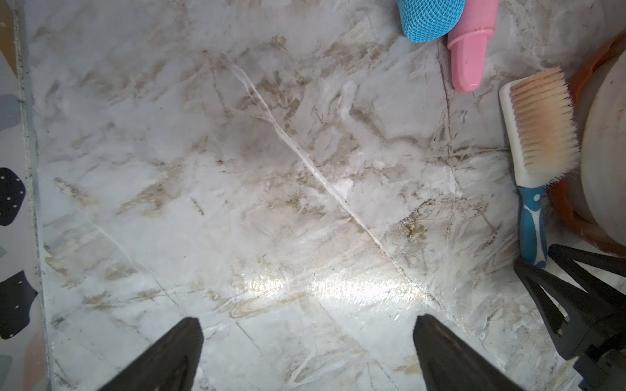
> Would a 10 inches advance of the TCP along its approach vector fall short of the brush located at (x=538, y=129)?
Nope
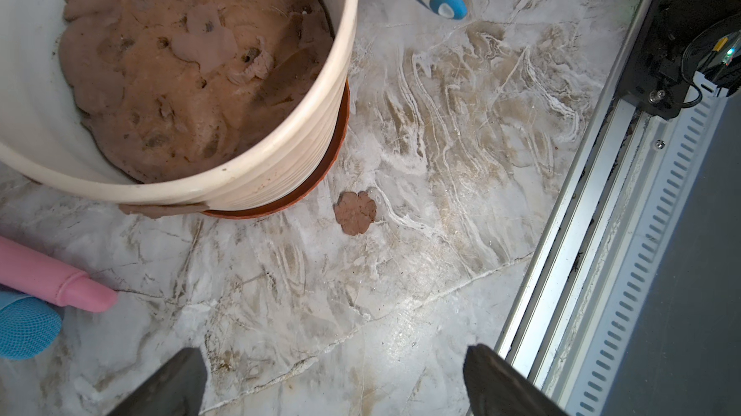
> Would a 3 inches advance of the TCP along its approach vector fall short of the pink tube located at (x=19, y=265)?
Yep
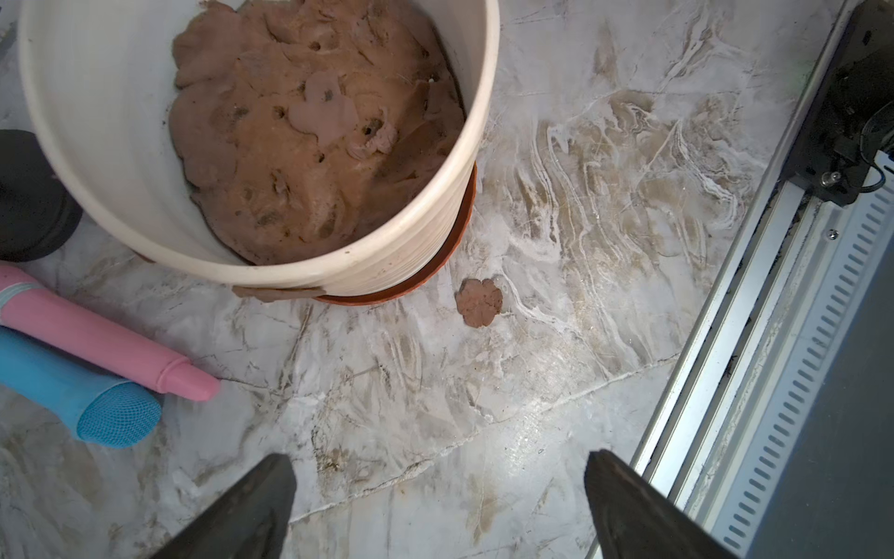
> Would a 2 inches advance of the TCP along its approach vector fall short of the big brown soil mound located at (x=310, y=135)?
Yep
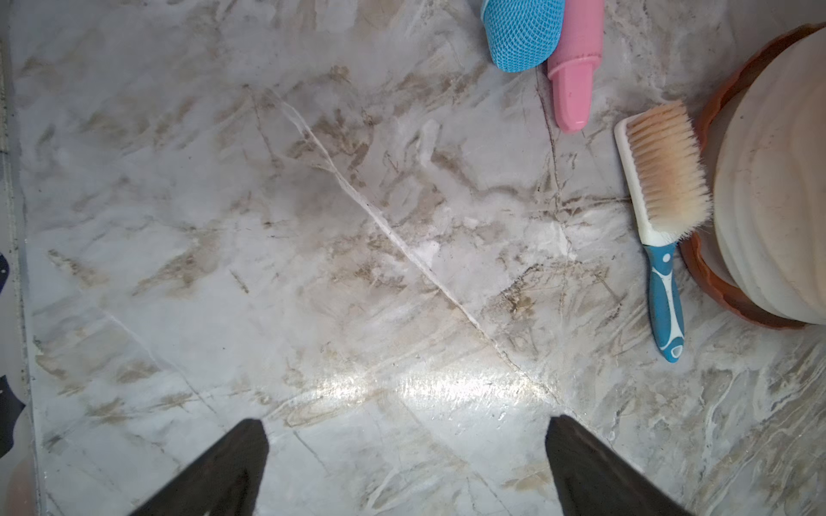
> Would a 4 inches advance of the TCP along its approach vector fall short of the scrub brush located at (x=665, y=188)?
Yep
